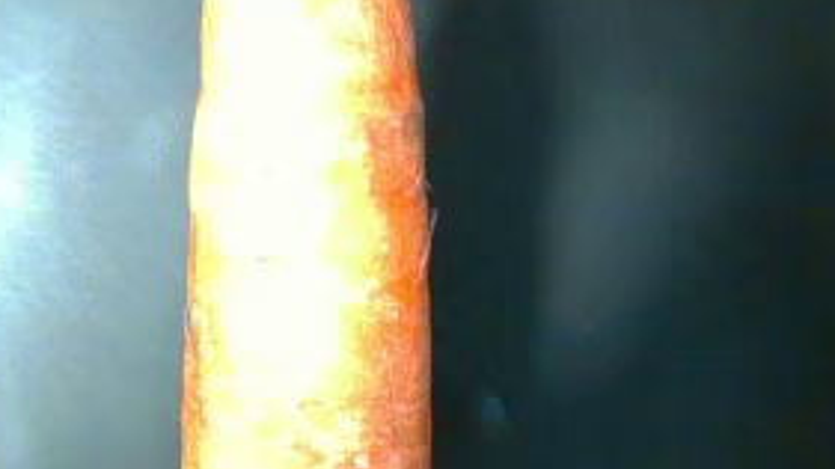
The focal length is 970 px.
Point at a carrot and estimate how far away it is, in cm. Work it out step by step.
Position in the image: (307, 268)
Endpoints: (184, 362), (428, 360)
Apparent size = sqrt((428 - 184)^2 + (362 - 360)^2) = 244 px
True size ≈ 2.1 cm
Distance = focal length * true size / apparent size = 970 * 2.1 / 244 = 8.3 cm
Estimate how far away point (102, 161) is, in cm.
12.8
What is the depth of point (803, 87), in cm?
12.5
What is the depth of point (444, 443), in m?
0.136
